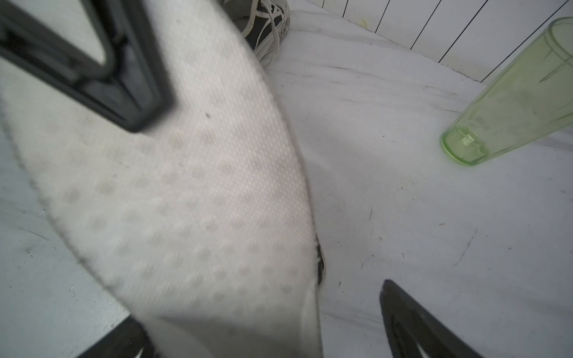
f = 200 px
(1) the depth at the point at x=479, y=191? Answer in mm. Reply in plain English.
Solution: The depth is 275 mm.
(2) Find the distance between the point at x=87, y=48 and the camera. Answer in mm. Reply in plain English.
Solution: Approximately 48 mm.
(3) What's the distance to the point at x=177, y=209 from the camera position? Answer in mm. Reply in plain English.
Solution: Looks like 58 mm.
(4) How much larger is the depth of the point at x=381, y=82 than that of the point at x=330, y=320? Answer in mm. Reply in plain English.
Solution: Estimated 160 mm.
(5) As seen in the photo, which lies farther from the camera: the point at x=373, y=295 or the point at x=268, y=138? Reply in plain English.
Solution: My answer is the point at x=373, y=295.
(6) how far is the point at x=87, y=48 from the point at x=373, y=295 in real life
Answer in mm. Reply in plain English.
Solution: Best guess: 262 mm.
